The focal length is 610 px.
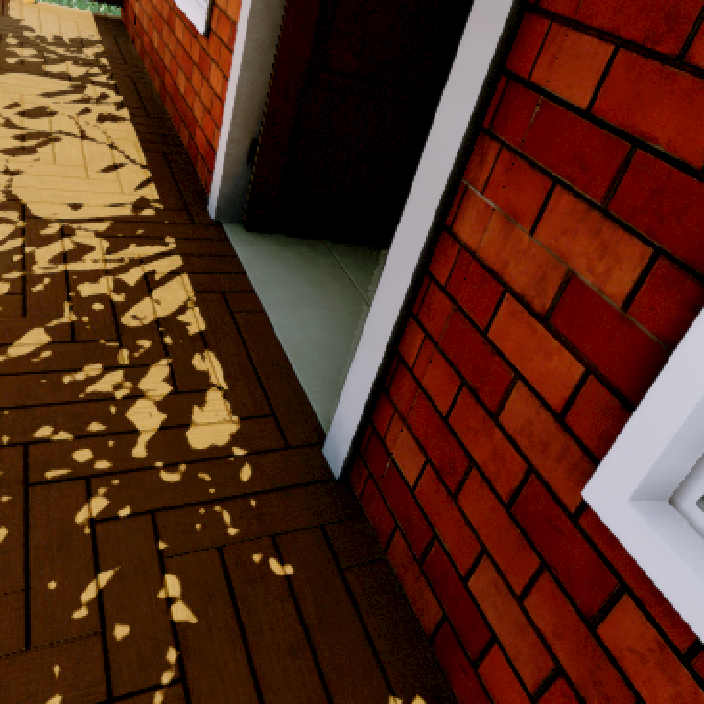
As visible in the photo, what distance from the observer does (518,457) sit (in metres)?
1.26

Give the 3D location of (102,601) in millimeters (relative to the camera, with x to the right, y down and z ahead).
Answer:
(-556, 546, 1464)

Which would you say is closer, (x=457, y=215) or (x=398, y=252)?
(x=457, y=215)

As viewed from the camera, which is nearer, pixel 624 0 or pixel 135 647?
pixel 624 0

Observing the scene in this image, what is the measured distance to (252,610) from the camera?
1538 mm

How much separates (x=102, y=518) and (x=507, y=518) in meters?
1.00

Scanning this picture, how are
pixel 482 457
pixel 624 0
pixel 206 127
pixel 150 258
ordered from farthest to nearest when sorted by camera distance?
pixel 206 127 > pixel 150 258 > pixel 482 457 > pixel 624 0

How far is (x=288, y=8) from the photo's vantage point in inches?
94.4

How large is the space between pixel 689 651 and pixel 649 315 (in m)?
0.50

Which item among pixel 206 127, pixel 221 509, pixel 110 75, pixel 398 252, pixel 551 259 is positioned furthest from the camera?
pixel 110 75

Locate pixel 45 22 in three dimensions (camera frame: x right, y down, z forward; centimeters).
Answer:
(-261, -282, 498)

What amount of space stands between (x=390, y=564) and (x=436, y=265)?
830 millimetres

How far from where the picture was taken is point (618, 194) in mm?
992

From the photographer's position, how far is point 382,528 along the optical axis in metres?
1.76

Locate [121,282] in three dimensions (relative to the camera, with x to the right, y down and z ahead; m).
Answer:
(-0.90, -0.28, 2.40)

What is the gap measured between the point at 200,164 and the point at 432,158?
7.48 ft

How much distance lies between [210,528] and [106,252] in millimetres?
1386

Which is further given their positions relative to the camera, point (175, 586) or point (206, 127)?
point (206, 127)

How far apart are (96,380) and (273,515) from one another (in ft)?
2.36

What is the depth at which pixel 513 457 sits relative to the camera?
4.18ft

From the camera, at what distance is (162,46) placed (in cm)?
412

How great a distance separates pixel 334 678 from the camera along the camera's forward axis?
4.82 ft

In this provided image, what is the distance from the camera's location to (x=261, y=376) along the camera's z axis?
2.19 m
